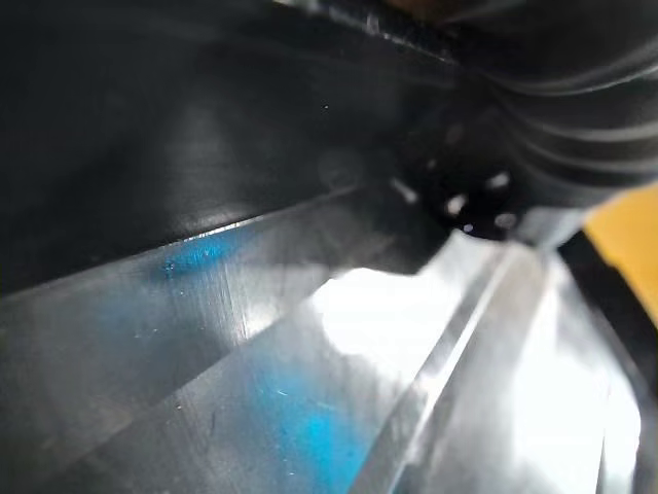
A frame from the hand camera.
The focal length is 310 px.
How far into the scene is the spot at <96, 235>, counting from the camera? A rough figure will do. 5 cm
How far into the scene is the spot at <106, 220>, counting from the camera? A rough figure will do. 5 cm
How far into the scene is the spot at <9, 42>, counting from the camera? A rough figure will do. 3 cm
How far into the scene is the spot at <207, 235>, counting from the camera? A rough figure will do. 7 cm
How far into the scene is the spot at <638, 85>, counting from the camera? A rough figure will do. 5 cm
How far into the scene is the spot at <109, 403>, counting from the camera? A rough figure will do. 5 cm
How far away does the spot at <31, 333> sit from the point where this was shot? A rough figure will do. 4 cm
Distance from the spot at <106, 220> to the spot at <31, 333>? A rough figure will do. 2 cm
